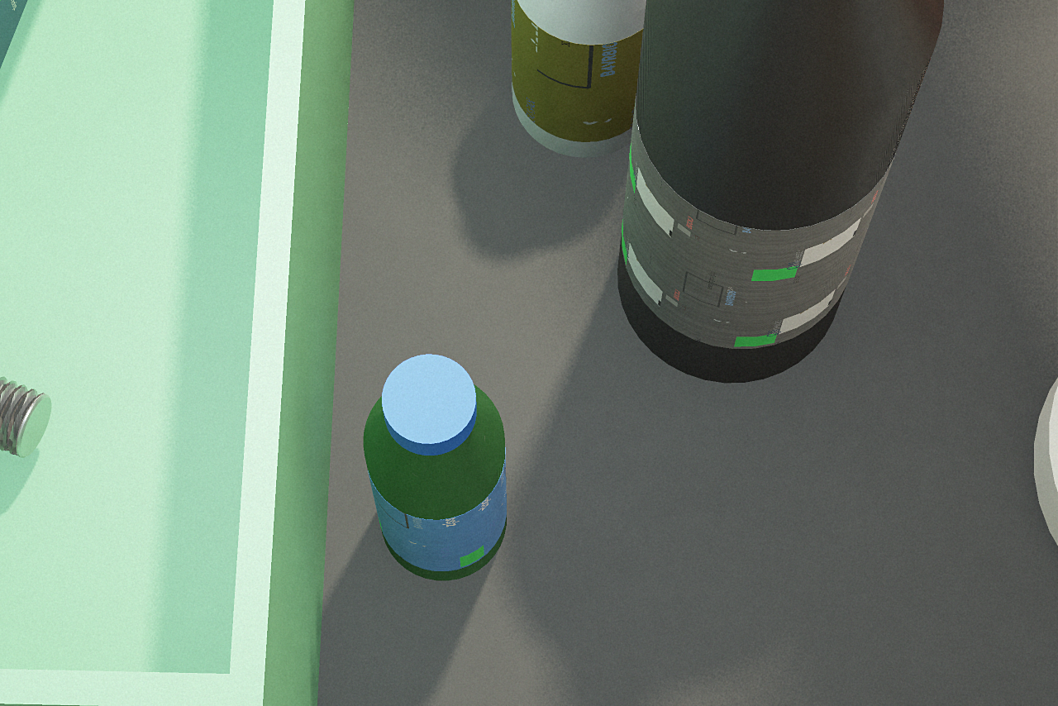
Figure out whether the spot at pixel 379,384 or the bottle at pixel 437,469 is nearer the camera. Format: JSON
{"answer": "bottle at pixel 437,469"}
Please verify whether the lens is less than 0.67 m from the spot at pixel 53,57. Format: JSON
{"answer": false}
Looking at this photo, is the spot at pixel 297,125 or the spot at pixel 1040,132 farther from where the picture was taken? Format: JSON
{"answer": "spot at pixel 1040,132"}
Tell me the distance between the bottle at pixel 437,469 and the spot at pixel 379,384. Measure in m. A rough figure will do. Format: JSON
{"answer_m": 0.14}
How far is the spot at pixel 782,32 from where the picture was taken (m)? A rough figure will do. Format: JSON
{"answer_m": 0.64}
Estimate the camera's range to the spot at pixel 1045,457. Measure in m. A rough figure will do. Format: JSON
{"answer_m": 0.85}
